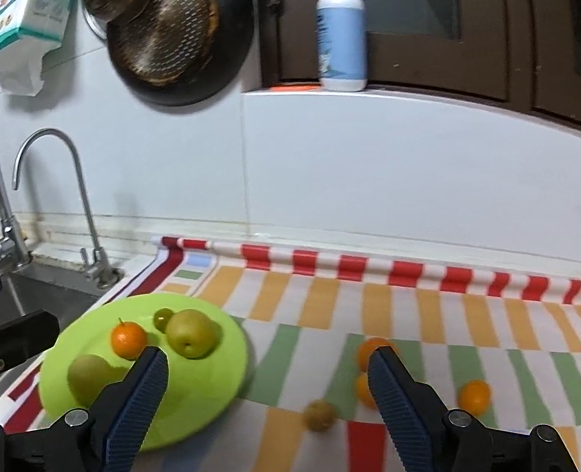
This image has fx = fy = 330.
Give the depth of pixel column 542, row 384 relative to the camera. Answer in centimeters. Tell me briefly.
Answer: Relative to the camera, pixel column 542, row 384 sits at a depth of 25.8 cm.
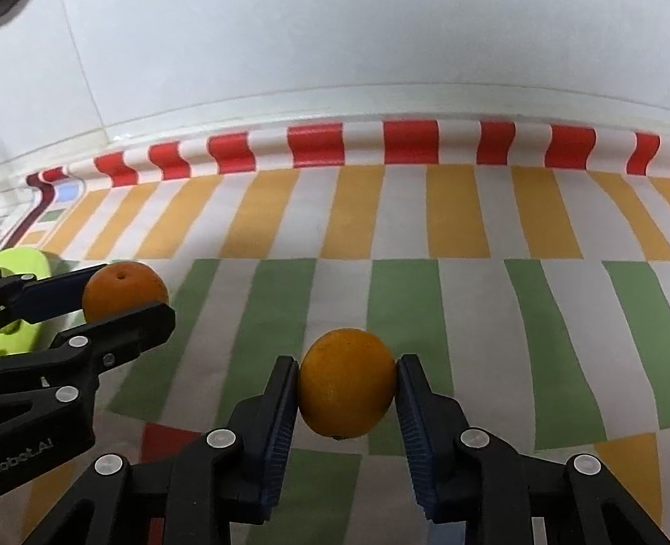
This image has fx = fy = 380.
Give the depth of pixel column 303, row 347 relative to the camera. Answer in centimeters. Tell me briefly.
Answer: Relative to the camera, pixel column 303, row 347 sits at a depth of 18.8 cm.
